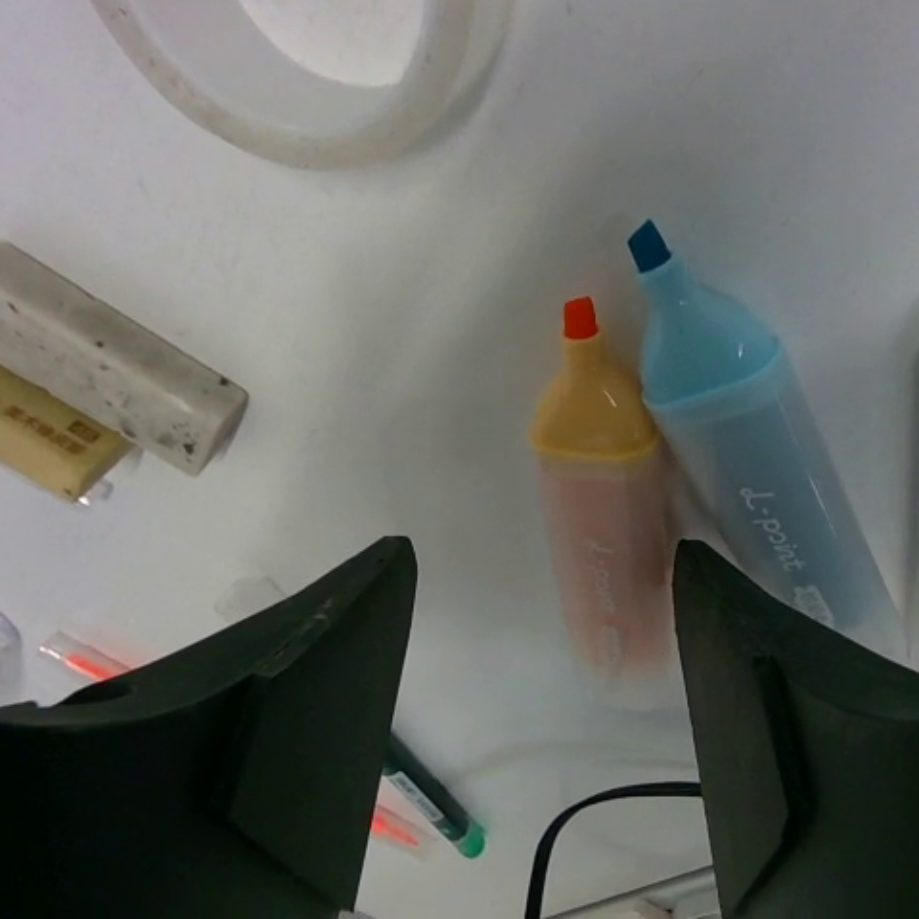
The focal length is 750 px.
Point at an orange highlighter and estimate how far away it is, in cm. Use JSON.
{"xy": [596, 441], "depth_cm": 12.7}
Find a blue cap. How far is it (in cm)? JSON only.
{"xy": [648, 247], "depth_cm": 10.8}
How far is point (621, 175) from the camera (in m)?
0.108
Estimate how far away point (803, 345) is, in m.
0.118
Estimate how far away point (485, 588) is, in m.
0.176
